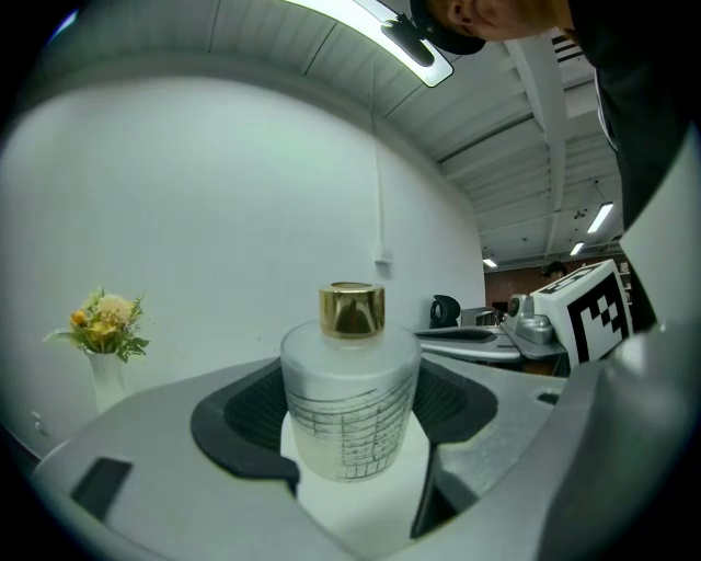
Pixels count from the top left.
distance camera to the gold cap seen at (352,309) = 0.067 meters
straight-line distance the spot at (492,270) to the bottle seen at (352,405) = 7.087 meters
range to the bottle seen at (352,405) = 0.057 meters
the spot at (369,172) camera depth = 0.848 meters
